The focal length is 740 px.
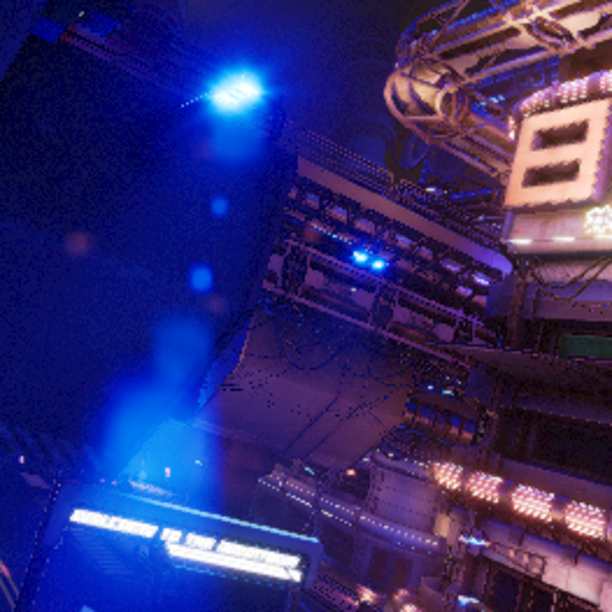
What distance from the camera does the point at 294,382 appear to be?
118ft

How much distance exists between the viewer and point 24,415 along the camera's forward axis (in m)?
12.5

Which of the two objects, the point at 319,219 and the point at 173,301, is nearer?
the point at 173,301

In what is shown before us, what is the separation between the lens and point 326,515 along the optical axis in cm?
5835

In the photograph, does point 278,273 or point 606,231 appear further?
point 278,273

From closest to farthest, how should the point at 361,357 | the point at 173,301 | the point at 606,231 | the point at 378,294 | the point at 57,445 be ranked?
the point at 173,301, the point at 57,445, the point at 606,231, the point at 378,294, the point at 361,357

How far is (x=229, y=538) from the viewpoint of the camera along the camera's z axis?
13.5 metres

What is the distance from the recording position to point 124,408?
12.9m

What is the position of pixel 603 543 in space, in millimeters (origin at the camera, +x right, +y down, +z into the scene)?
(7464, 5972, 21042)

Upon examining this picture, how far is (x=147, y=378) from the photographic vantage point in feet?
40.8

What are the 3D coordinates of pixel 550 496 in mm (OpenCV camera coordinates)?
(6662, 5224, 22653)

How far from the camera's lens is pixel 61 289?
10.7m

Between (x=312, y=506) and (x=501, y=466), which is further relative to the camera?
(x=312, y=506)

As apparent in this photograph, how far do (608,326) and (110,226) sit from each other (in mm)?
18039

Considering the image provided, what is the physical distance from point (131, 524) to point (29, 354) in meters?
3.34

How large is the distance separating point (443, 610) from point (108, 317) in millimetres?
17987

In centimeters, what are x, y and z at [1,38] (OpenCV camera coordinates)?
(-271, -237, 610)

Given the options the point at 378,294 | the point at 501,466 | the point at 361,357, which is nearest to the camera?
the point at 501,466

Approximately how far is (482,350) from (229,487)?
2068cm

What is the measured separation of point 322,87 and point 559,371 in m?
62.5

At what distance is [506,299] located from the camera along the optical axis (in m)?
26.8

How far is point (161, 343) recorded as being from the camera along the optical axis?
11929 mm

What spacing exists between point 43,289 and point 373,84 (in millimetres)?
69100
